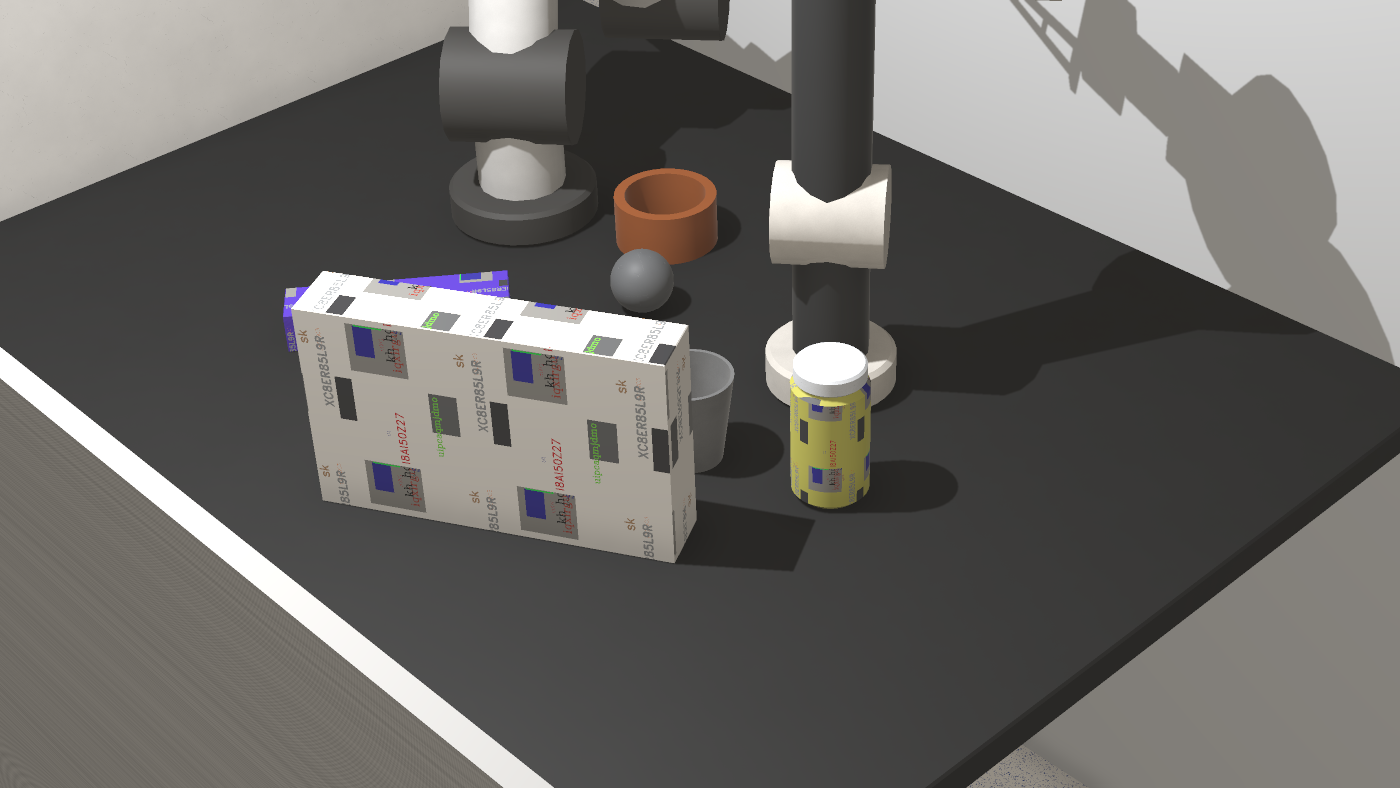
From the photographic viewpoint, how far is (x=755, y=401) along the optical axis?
184.4 cm

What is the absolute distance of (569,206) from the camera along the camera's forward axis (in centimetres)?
205.5

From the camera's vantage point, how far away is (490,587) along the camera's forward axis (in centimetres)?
165.6

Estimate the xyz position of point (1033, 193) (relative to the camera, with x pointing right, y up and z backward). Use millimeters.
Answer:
(337, 202, -2211)

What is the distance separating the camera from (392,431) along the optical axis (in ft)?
5.526

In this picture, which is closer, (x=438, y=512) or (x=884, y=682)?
(x=884, y=682)

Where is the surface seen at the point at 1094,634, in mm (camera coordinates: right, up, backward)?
(287, -175, -1591)

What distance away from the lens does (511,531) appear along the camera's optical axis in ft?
5.596

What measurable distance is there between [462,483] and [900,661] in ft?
1.213

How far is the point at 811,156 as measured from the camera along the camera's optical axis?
1.716 metres

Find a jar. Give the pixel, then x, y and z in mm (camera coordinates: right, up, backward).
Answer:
[830, 425], at (99, -24, -1667)

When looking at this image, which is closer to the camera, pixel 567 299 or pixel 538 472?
pixel 538 472

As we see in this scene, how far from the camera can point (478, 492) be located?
5.554 feet

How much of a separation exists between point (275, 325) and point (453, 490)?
1.156 ft

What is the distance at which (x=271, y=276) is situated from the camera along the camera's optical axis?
6.667ft

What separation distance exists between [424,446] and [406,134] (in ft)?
2.138

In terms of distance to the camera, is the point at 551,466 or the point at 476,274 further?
the point at 476,274

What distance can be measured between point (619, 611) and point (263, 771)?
0.942 feet

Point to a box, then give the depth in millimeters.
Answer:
(500, 413), 1640 millimeters
